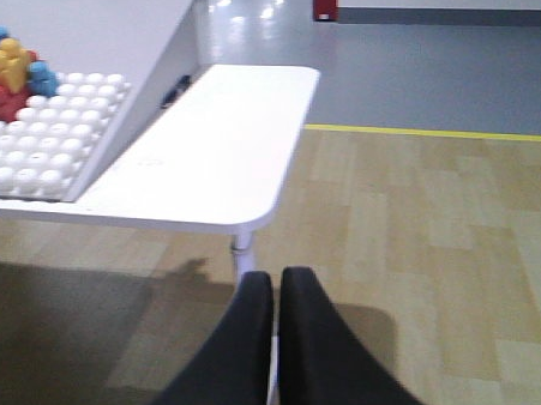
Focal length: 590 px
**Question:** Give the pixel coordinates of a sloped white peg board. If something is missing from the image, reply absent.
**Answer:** (14, 146)

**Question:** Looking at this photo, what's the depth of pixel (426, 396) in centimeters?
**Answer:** 128.2 cm

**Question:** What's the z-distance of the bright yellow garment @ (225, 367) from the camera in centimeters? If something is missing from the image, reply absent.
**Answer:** absent

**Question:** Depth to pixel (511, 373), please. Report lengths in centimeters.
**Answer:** 132.7 cm

